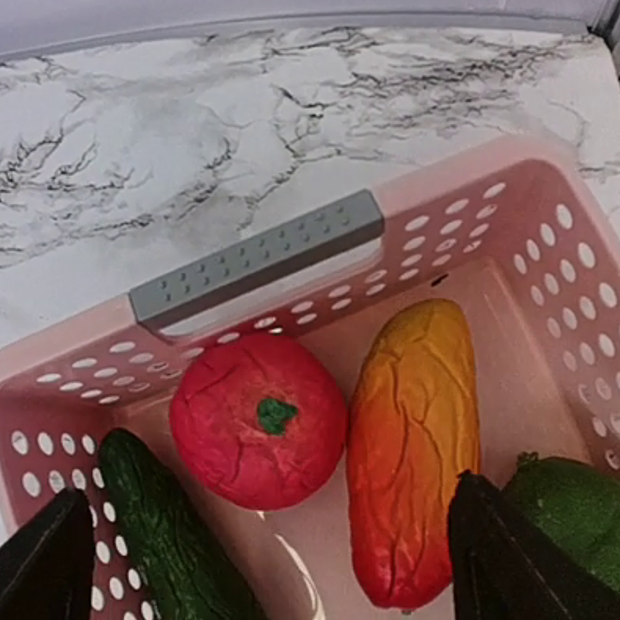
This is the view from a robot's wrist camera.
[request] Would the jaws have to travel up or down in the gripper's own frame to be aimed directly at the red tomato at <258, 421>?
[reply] down
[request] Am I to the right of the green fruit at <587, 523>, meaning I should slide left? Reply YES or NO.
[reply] NO
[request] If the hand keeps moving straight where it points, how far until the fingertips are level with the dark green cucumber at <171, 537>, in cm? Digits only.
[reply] 4.8
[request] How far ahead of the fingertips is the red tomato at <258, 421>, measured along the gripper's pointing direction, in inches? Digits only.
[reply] 2.3
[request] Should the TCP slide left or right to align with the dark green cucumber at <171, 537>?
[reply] left
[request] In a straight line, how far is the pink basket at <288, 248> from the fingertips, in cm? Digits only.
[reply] 8.2
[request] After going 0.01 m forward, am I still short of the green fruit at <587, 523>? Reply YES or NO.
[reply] YES
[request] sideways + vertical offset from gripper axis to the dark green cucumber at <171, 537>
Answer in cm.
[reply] 3.2 to the left, then 8.1 down
